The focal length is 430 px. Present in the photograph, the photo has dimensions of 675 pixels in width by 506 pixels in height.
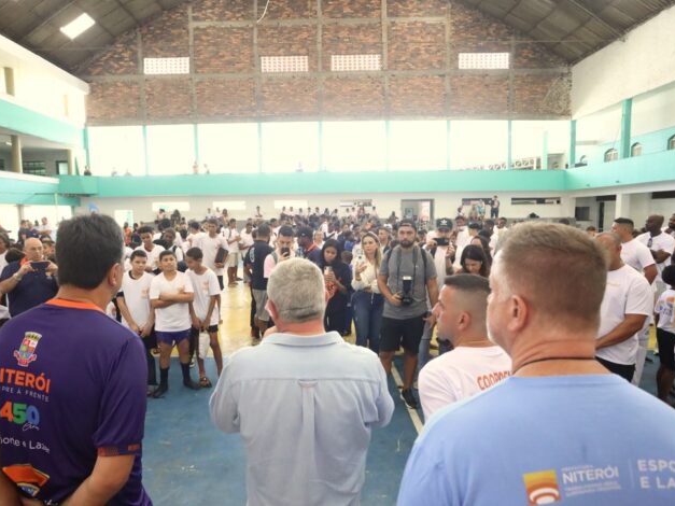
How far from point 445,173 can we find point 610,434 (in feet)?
68.3

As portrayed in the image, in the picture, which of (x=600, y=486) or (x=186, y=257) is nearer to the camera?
(x=600, y=486)

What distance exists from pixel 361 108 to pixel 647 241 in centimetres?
1501

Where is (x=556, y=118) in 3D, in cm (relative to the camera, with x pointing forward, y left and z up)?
(2102, -1031, 636)

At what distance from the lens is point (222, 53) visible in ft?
65.4

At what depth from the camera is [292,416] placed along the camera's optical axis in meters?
1.73

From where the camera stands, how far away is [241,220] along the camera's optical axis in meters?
21.1

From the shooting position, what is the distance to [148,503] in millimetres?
1693

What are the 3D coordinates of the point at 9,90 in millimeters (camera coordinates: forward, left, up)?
(15829, 12543, 6189)

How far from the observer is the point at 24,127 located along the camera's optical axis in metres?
15.8

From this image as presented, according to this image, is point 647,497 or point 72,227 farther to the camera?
point 72,227

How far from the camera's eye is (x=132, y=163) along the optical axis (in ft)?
67.8

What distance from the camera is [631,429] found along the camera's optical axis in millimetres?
844

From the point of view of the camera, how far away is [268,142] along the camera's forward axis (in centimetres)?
2076

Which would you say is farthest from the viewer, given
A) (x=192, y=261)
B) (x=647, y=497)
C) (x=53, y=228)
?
(x=53, y=228)

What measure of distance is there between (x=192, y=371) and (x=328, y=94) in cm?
1740

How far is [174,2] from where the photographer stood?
1941cm

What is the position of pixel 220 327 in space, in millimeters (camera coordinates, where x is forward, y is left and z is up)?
(7796, 2158, -1368)

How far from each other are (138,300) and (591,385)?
5071mm

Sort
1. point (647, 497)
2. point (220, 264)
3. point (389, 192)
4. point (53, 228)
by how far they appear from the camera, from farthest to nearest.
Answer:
point (389, 192) > point (53, 228) > point (220, 264) > point (647, 497)

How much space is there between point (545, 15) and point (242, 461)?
21.0 m

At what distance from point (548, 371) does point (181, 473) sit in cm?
345
